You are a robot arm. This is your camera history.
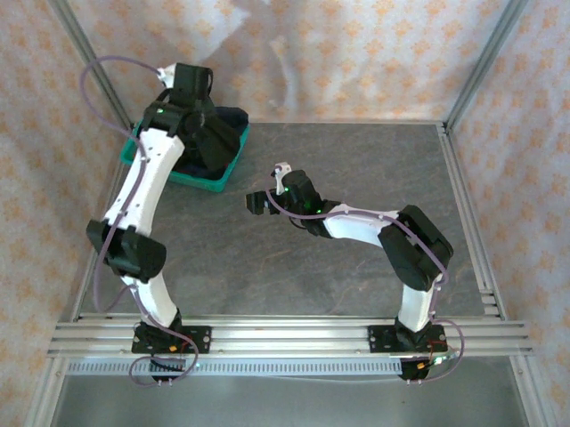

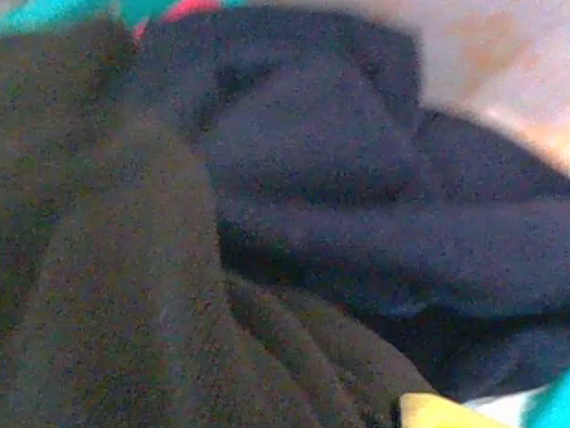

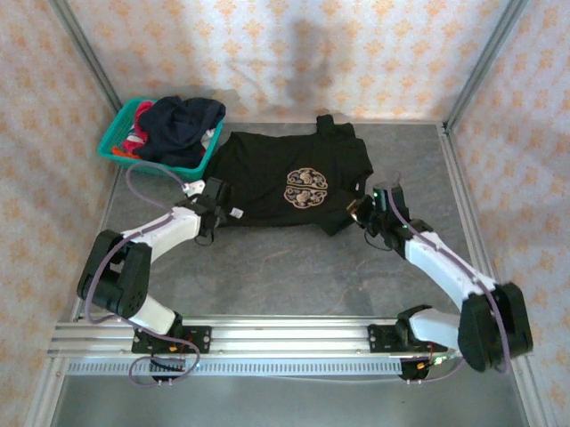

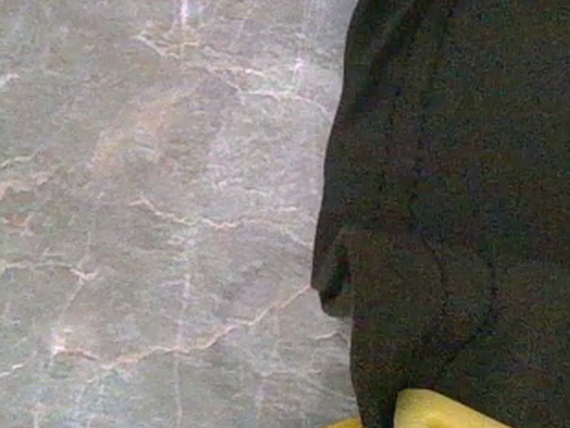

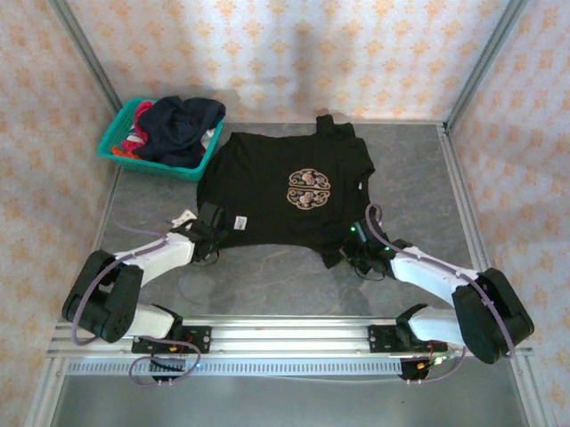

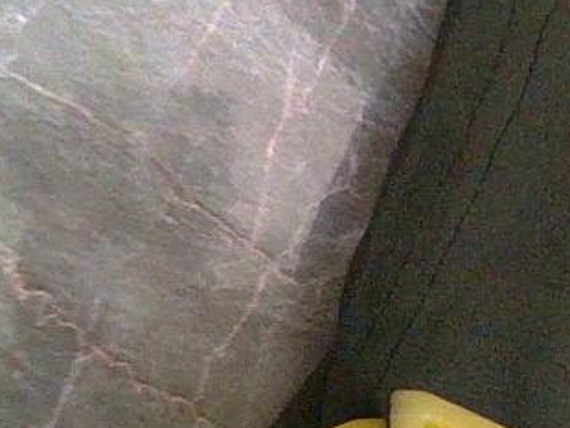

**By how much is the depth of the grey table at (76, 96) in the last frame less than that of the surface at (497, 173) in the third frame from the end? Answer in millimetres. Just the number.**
42

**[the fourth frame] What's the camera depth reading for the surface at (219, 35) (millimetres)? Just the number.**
160

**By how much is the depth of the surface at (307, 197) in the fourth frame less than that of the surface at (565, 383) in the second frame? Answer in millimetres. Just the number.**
182

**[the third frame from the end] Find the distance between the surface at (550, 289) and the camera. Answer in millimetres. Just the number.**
128

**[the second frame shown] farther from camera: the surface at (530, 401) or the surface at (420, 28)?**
surface at (420, 28)

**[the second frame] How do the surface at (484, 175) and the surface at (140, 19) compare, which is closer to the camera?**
surface at (484, 175)

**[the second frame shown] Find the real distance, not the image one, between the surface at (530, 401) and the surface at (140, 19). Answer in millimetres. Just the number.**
319

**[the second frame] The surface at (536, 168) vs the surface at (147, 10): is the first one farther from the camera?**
No.

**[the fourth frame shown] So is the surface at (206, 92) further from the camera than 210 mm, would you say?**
No.

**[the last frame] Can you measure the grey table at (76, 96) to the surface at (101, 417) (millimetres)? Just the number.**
43

